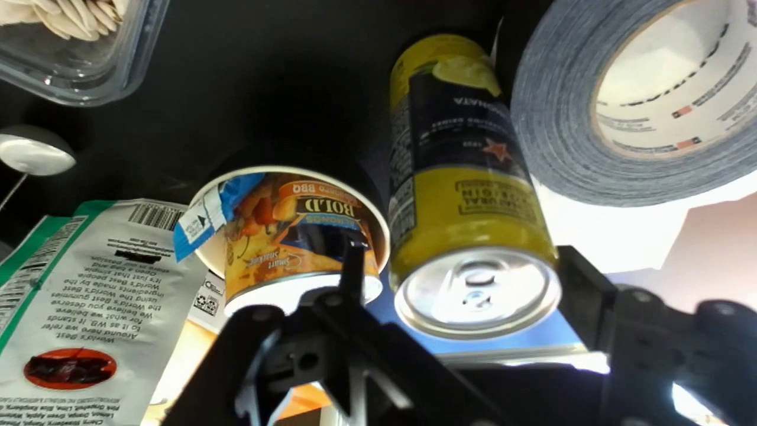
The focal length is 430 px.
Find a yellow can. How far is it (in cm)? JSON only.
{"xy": [466, 219], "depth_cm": 13.6}
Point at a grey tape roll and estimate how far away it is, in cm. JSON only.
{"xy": [603, 175], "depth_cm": 23.0}
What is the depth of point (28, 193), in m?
0.313
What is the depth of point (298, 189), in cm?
22.5
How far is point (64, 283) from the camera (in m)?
0.255
